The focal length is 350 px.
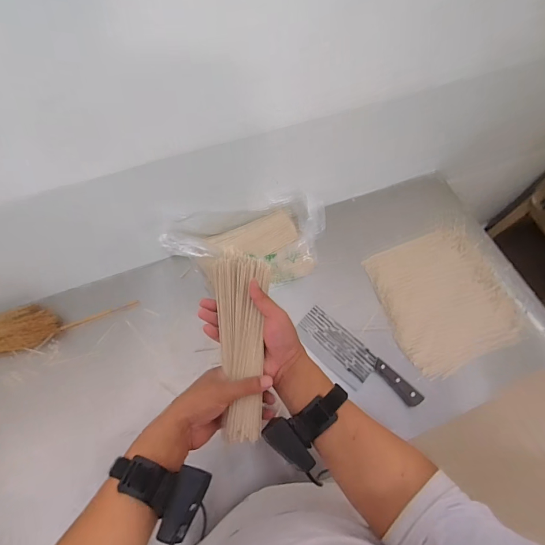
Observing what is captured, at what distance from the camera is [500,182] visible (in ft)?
4.99

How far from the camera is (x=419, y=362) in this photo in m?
0.79

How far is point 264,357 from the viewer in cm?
47.2

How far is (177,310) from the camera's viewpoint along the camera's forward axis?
840mm

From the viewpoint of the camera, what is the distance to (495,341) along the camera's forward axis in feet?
2.68

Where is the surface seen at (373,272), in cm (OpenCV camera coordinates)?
(25.2, -0.1, 86.1)

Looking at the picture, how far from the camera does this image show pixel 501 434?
1.75m

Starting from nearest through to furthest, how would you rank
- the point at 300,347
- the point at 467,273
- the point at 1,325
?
1. the point at 300,347
2. the point at 1,325
3. the point at 467,273

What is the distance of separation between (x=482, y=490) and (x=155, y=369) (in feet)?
6.62

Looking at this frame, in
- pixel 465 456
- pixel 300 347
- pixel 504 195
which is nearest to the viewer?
pixel 300 347

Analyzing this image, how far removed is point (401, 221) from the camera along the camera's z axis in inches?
39.71

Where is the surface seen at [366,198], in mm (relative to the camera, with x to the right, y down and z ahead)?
(282, -223, 1041)

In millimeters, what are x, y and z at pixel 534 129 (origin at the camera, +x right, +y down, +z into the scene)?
(998, -544, 1315)

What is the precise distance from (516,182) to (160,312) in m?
1.54

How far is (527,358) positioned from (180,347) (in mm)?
1576

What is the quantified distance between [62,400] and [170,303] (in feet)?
0.95

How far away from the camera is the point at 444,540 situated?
304 mm

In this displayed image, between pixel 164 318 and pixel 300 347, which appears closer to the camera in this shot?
pixel 300 347

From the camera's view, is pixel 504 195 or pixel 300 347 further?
pixel 504 195

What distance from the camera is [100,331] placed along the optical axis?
78.9cm

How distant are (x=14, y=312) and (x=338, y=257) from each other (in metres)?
0.86

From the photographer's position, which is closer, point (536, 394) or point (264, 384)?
point (264, 384)

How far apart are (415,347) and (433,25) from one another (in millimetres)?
1117
